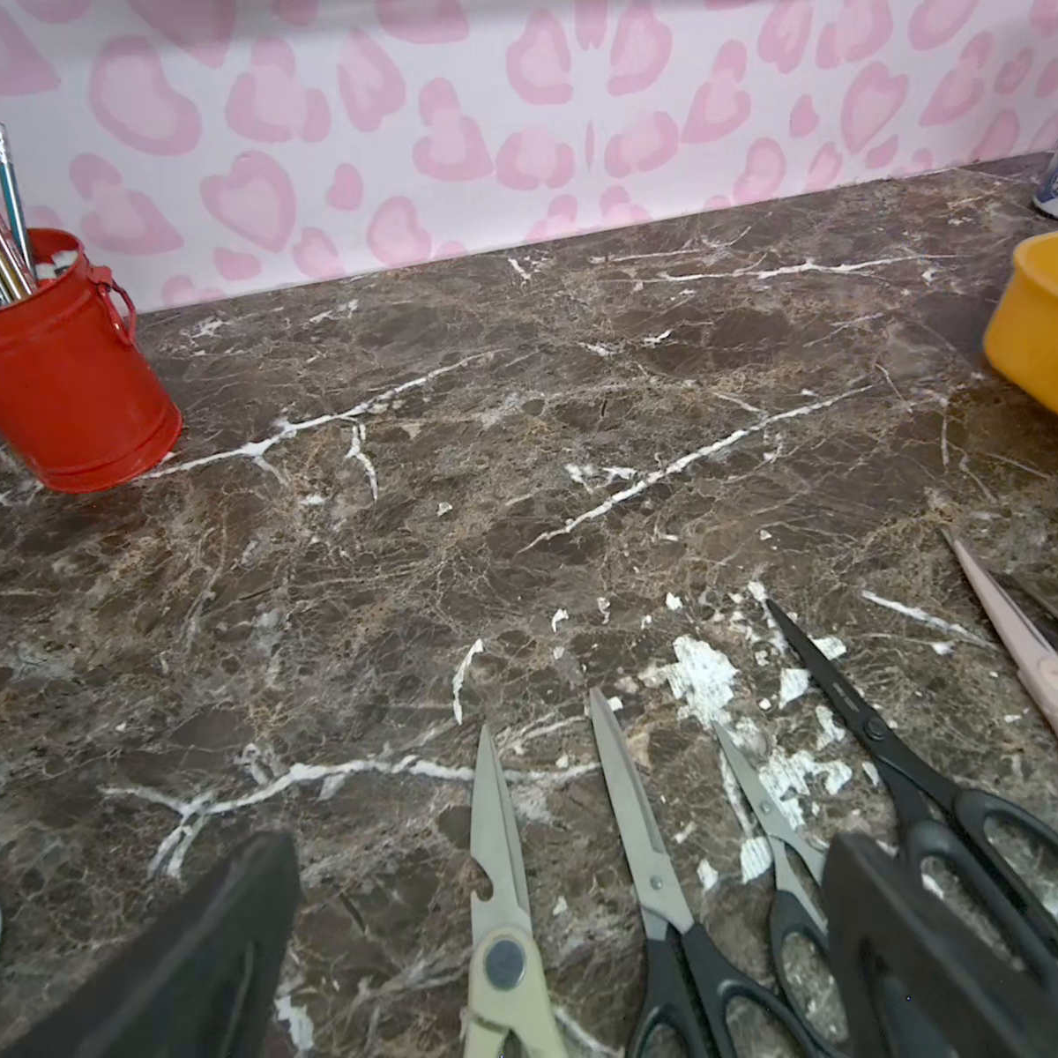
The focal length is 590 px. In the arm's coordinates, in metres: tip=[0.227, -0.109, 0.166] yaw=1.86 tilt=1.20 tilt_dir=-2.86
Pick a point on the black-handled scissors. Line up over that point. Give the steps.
Black-handled scissors: pixel (955, 839)
Going straight down, the gripper lands at: (551, 987)
Error right in the image ≈ 0.159 m
Error up in the image ≈ 0.043 m
Image right, in the arm's axes = (cos(yaw), sin(yaw)) = (cos(1.86), sin(1.86)) = (-0.285, 0.958)
Image up, in the arm's axes = (-sin(yaw), cos(yaw)) = (-0.958, -0.285)
Move = error right * image right + error up * image up = 0.159 * (-0.285, 0.958) + 0.043 * (-0.958, -0.285) = (-0.087, 0.140) m
New position = tip + move = (0.227, -0.109) + (-0.087, 0.140) = (0.140, 0.031) m
Length of the move = sqrt((-0.087)^2 + 0.140^2) = 0.165 m
Lined up before moving (within 0.02 m)? 0.165 >= 0.02, so no
